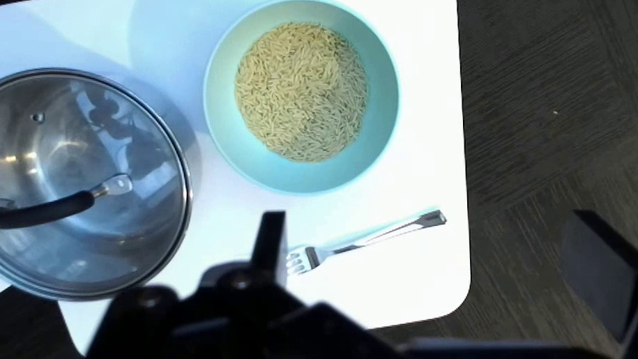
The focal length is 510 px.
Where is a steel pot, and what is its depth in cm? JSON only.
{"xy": [67, 254], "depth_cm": 39.2}
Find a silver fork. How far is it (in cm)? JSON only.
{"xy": [382, 237], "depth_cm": 48.9}
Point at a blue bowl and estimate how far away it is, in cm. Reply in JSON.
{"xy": [304, 178], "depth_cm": 41.8}
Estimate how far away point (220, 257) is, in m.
0.483
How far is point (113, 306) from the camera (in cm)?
10.6
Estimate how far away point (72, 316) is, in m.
0.478
